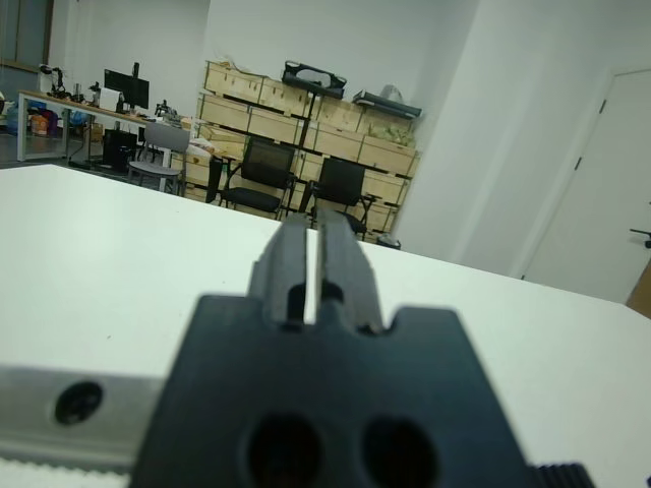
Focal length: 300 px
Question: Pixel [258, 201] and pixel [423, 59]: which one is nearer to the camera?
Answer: pixel [258, 201]

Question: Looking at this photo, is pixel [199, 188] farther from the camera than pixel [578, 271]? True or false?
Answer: true

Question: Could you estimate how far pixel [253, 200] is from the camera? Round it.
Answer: 7 ft

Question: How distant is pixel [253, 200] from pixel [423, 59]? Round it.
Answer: 7 ft

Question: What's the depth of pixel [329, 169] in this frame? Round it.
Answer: 8 ft

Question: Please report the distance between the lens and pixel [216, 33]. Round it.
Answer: 9 ft

